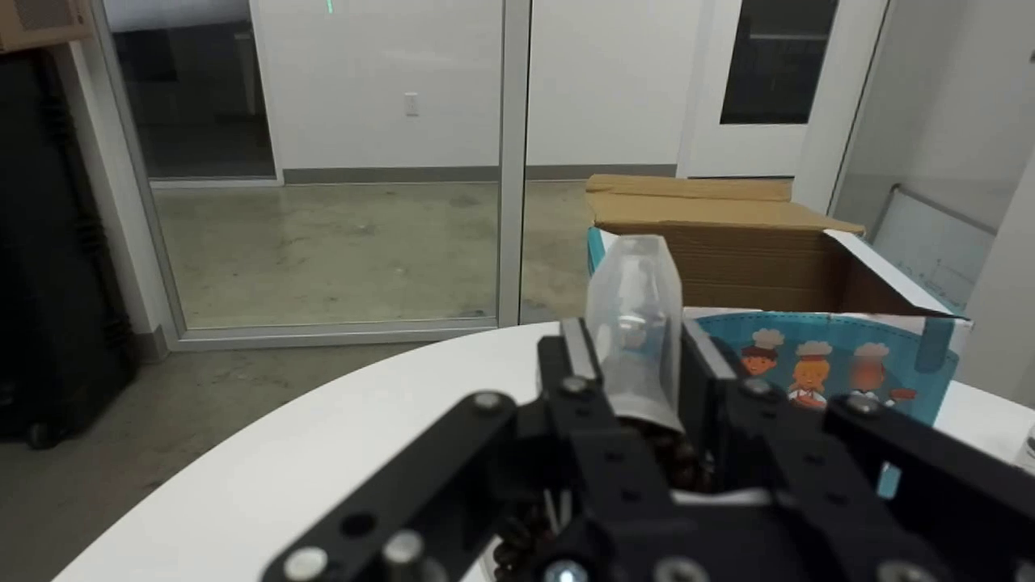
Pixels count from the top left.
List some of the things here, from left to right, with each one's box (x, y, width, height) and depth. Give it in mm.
black wheeled case: [0, 49, 138, 399]; 1418 mm
cardboard box: [587, 175, 384, 249]; 550 mm
teal cardboard box: [589, 228, 382, 196]; 386 mm
whiteboard: [873, 190, 122, 122]; 1229 mm

